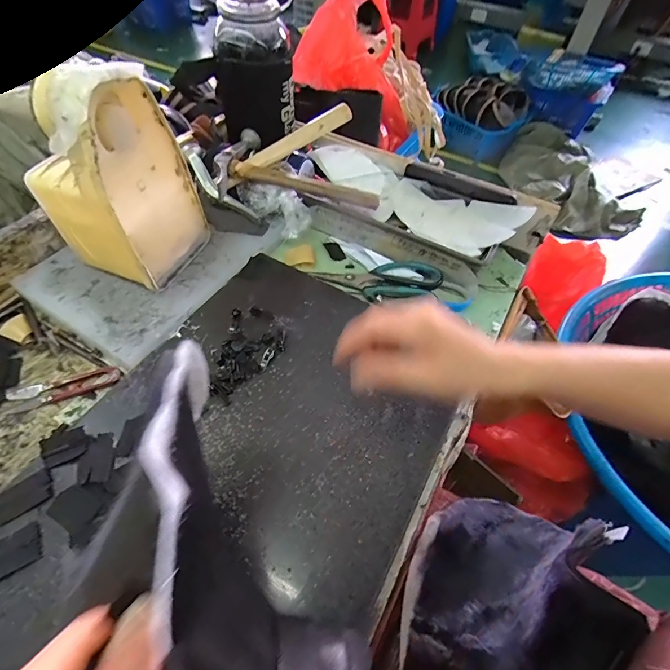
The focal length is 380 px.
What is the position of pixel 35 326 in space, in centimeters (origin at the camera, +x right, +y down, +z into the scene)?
(-34.4, -1.0, 43.3)

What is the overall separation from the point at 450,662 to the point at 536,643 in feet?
0.233

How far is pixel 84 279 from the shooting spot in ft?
1.470

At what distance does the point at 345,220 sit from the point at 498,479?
0.454 m

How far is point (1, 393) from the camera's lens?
0.392 metres

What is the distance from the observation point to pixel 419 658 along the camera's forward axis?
316 millimetres

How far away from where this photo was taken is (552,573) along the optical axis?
29.9 cm

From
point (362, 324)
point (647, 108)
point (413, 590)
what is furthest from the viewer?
point (647, 108)

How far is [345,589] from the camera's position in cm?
28.5

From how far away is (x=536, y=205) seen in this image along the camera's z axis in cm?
51.0

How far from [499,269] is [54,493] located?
0.565 meters

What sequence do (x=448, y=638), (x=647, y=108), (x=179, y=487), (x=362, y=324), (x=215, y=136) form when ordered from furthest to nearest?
(x=647, y=108) → (x=215, y=136) → (x=448, y=638) → (x=362, y=324) → (x=179, y=487)

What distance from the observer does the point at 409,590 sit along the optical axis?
0.368m

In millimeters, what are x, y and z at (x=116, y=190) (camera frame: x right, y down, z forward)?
(-203, -135, 351)

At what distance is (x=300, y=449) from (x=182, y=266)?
0.276 m

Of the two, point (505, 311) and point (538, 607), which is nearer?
point (538, 607)

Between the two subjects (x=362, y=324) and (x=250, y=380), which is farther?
(x=250, y=380)

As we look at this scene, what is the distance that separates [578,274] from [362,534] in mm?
732

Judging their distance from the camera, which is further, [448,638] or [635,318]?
[635,318]

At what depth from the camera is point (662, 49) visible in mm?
1813

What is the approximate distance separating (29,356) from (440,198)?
1.802ft

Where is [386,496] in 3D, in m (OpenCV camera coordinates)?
(0.044, 0.139, 0.325)

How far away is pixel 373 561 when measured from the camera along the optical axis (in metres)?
0.297
